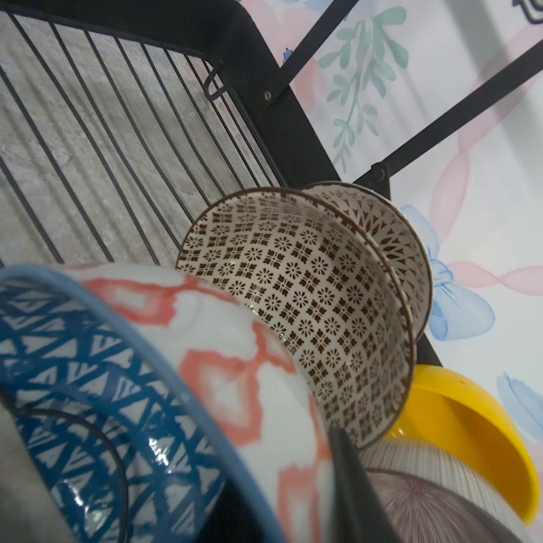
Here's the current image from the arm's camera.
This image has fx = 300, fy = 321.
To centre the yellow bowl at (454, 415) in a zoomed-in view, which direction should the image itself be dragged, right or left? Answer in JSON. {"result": "left"}
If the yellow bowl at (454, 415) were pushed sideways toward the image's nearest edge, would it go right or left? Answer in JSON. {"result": "right"}
